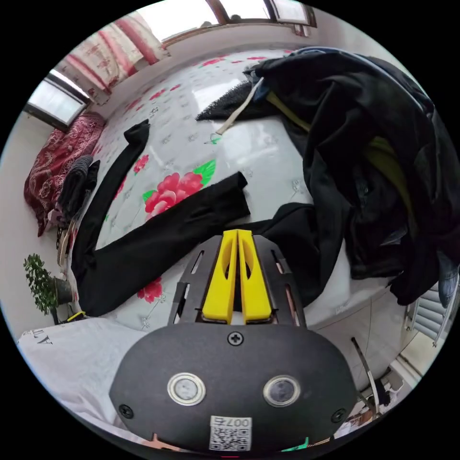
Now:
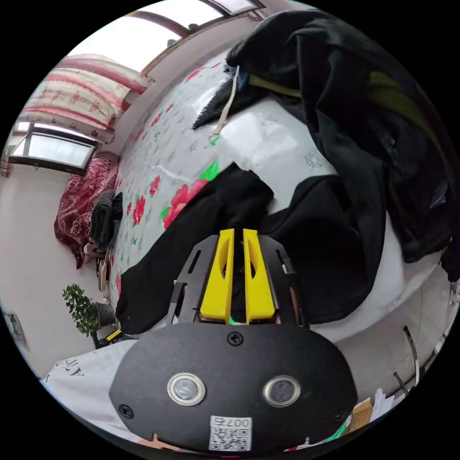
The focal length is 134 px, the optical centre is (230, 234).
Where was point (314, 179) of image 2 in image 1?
[295, 205]
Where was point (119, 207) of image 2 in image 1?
[93, 176]
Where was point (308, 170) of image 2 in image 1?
[291, 194]
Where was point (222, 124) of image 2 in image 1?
[227, 126]
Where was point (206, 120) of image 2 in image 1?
[213, 116]
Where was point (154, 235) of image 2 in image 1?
[131, 216]
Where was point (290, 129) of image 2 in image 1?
[286, 153]
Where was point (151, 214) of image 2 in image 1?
[131, 193]
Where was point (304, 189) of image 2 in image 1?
[286, 211]
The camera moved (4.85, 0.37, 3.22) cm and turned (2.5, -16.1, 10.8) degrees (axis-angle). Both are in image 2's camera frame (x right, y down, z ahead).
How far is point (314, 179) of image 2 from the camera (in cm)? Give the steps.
Same point in image 1: (295, 205)
Lens distortion: too large to triangulate
Depth ≈ 14.9 cm
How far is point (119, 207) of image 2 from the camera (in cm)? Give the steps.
Same point in image 1: (93, 176)
Lens distortion: too large to triangulate
Depth ≈ 75.0 cm
